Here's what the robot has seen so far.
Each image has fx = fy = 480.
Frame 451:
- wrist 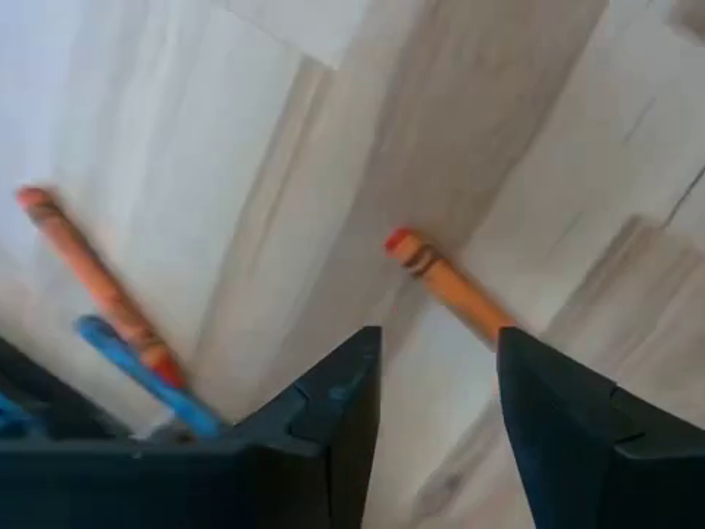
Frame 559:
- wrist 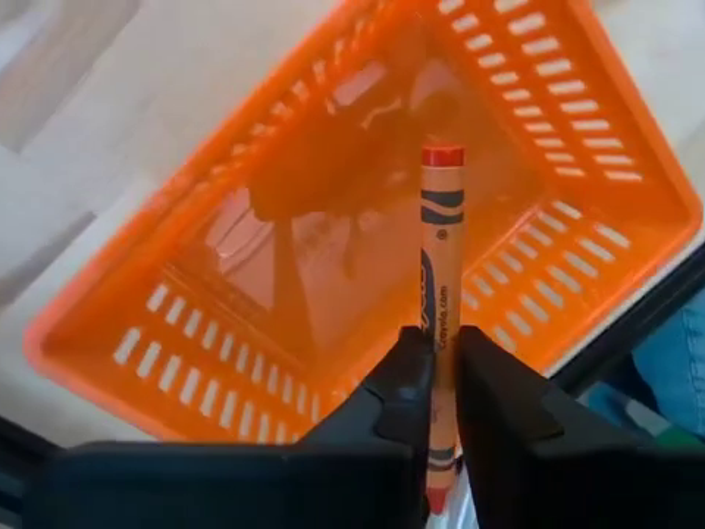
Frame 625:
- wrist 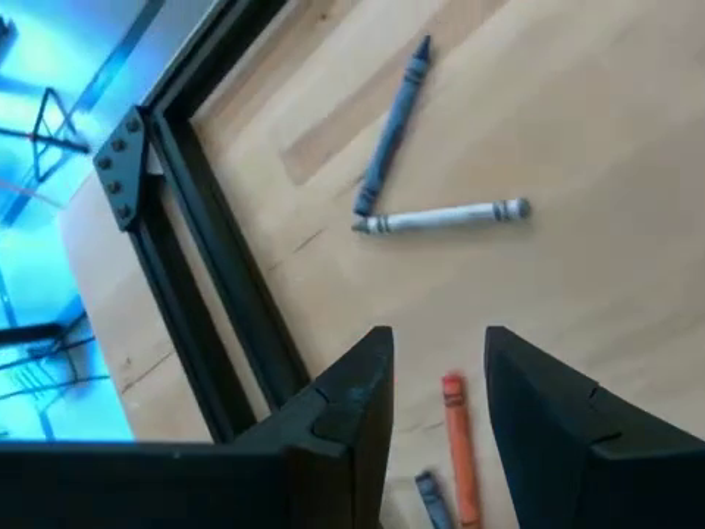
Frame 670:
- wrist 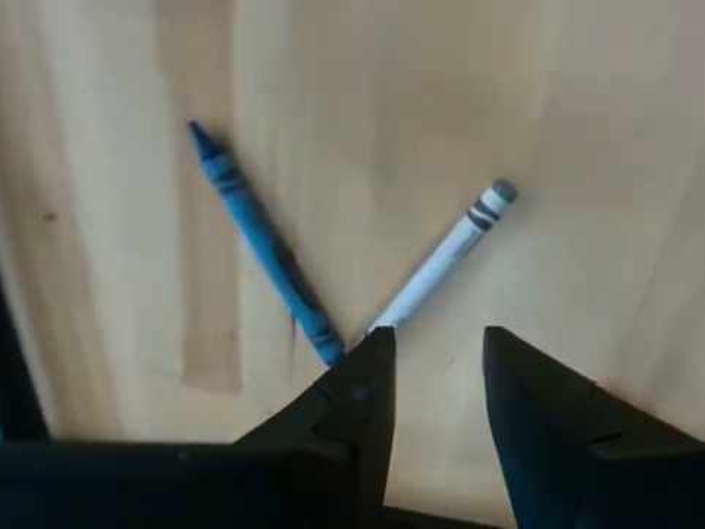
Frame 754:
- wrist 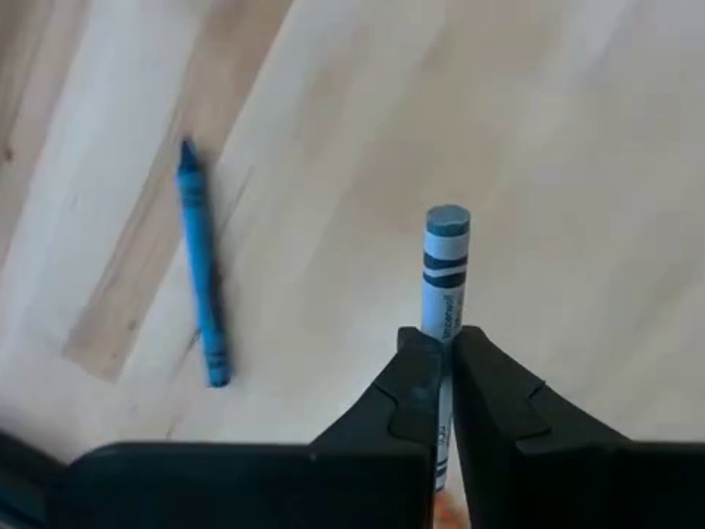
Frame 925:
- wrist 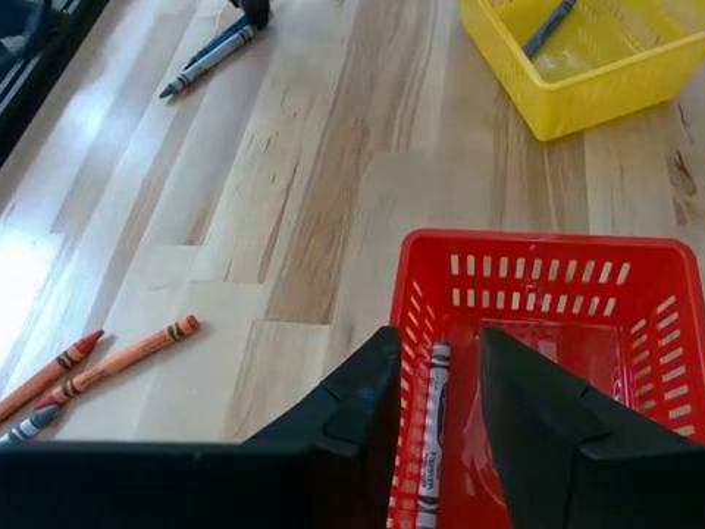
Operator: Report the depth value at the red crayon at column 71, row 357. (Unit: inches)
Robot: 10.8
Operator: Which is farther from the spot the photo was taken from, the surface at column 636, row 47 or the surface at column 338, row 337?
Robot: surface at column 636, row 47
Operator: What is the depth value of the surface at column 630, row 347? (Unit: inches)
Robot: 8.0
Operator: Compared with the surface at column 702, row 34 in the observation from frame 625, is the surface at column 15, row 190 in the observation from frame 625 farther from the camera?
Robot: yes
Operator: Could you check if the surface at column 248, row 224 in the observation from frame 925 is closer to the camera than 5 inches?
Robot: no
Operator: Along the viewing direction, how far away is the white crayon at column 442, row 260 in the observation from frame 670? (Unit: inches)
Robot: 5.8
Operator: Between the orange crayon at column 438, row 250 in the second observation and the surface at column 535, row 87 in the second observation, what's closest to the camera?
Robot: orange crayon at column 438, row 250 in the second observation
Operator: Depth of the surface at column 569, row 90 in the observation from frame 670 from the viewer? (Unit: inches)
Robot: 4.8
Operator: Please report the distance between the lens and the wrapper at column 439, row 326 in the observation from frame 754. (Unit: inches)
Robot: 3.8
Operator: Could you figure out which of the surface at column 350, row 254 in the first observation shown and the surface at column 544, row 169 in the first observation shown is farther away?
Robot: surface at column 350, row 254 in the first observation shown
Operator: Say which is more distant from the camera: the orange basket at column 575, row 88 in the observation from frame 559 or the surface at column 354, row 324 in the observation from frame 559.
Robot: surface at column 354, row 324 in the observation from frame 559
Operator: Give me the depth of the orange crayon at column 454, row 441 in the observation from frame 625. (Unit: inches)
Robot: 8.9
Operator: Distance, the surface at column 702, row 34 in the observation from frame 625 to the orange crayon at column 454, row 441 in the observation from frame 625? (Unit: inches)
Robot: 7.8
